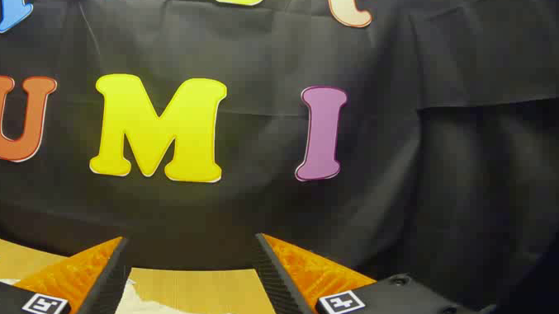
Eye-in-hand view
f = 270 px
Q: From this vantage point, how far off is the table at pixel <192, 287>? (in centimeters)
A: 61.8 cm
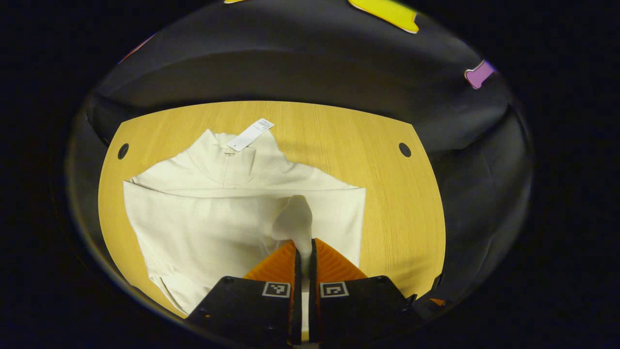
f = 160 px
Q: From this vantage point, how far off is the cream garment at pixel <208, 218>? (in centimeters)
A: 21.8 cm
